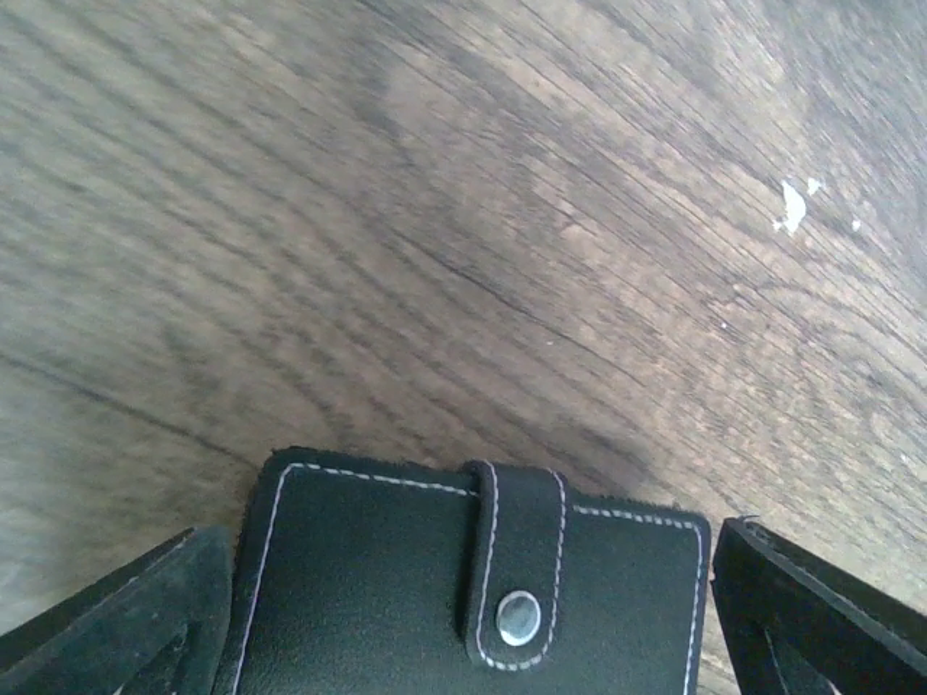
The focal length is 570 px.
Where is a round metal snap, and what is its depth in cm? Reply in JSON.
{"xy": [517, 617], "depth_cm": 10.8}
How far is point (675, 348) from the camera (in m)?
0.16
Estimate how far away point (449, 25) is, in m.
0.13
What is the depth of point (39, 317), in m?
0.10
